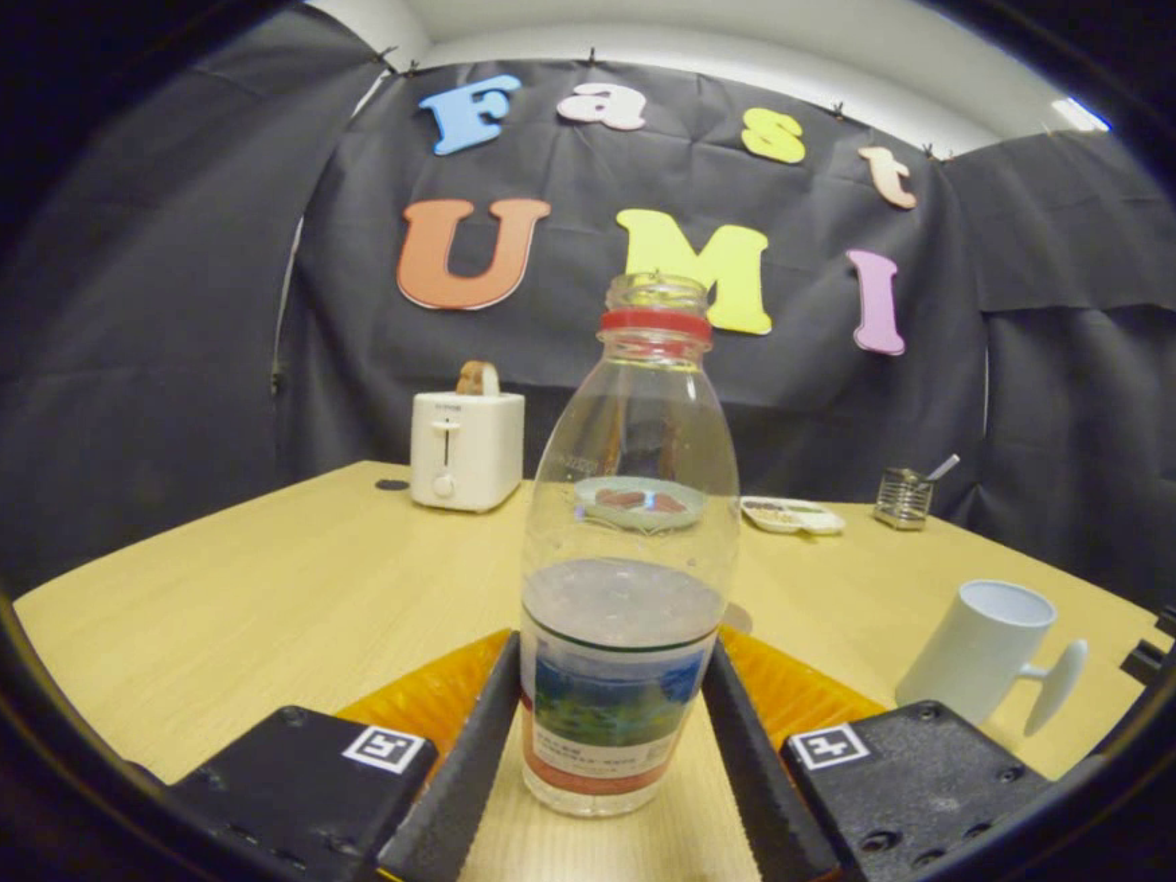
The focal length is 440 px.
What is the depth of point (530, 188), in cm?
75.1
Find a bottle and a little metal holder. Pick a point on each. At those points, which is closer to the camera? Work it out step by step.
Bottle: at (628, 596), depth ≈ 10.4 cm
Little metal holder: at (903, 498), depth ≈ 62.3 cm
Compare the depths: 10.4 < 62.3
Answer: bottle
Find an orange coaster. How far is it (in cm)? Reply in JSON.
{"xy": [436, 698], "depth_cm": 9.8}
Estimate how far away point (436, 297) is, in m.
0.750
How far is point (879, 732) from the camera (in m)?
0.065
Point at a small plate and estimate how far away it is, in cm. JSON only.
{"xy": [792, 514], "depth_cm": 63.0}
